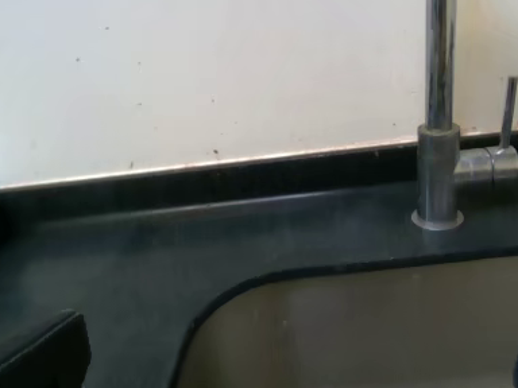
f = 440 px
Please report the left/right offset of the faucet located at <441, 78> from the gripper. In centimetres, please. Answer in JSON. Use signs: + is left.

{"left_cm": -10.7}

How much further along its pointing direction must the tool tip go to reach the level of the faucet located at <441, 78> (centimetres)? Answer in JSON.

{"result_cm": 28.8}

